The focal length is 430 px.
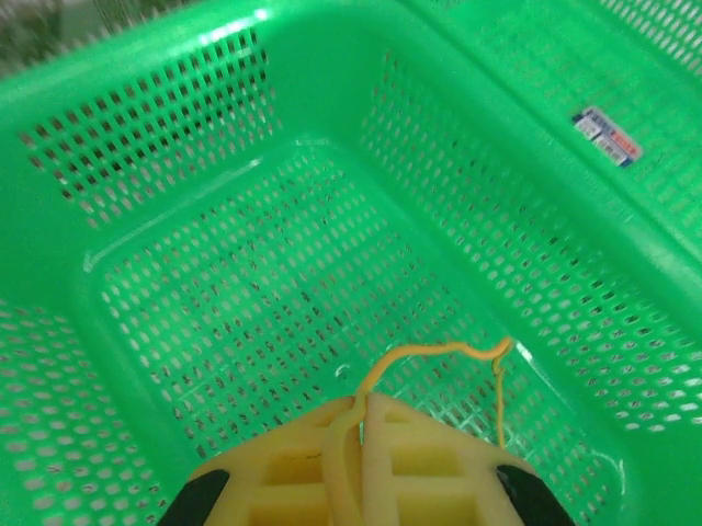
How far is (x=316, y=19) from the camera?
0.235 meters

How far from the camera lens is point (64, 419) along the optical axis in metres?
0.178

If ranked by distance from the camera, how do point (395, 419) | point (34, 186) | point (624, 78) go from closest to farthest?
point (395, 419) < point (34, 186) < point (624, 78)

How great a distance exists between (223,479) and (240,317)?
0.193m

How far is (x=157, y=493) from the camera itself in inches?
7.74

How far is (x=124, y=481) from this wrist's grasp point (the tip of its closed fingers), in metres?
0.149

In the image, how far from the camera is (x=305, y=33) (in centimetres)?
24.0

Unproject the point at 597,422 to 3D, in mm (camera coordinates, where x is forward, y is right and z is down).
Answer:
(241, 138, 90)

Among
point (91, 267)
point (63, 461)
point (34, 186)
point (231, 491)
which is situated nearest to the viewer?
point (231, 491)

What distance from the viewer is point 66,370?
0.656 ft

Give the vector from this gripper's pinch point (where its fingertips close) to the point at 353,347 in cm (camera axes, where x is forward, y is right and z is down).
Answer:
(15.5, -0.2, 1.5)

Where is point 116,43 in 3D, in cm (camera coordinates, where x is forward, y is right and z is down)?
(19.9, -11.2, -10.4)

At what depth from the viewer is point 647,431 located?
0.725ft

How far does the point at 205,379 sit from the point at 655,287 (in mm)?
225

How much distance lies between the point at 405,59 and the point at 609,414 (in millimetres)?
225

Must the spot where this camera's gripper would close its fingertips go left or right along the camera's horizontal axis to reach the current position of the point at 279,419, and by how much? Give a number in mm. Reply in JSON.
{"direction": "left", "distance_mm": 43}

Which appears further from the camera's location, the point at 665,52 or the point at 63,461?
the point at 665,52

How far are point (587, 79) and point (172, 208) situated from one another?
0.338 m

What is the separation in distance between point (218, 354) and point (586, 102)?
33.3 cm

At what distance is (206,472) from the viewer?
0.064m

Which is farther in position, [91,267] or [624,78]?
[624,78]

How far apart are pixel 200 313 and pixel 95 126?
11.2 cm

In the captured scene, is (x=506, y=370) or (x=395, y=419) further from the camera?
(x=506, y=370)

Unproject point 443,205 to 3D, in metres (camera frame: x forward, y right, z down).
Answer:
(0.257, 0.053, -0.035)

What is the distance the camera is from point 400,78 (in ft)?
0.769

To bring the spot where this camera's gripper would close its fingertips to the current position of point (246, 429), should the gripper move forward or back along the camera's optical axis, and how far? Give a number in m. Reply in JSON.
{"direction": "forward", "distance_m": 0.133}

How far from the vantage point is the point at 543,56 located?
1.164 ft
